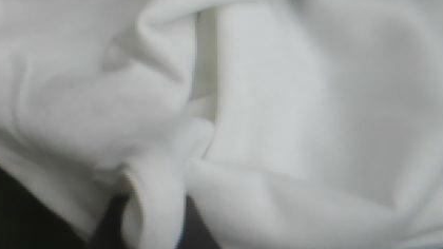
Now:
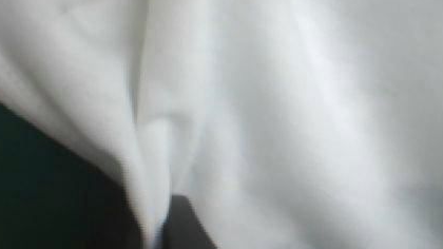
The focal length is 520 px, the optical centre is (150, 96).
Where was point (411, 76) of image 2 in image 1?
out of view
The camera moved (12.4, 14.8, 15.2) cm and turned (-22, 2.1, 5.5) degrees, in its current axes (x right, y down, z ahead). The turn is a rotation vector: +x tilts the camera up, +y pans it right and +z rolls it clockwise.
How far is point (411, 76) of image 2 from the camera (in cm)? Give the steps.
In image 1: out of view, so can't triangulate
Estimated depth ≈ 11.8 cm
